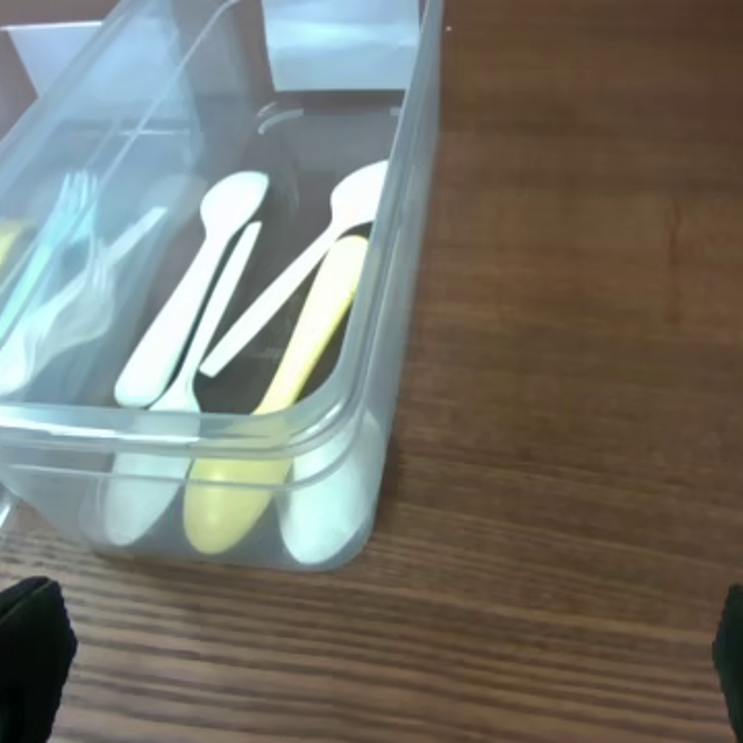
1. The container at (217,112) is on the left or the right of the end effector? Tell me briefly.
The container at (217,112) lies to the gripper's left.
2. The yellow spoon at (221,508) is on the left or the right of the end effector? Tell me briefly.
The yellow spoon at (221,508) lies to the gripper's left.
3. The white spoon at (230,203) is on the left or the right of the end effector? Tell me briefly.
The white spoon at (230,203) lies to the gripper's left.
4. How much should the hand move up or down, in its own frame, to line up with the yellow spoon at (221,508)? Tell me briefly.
Move 4.1 cm down.
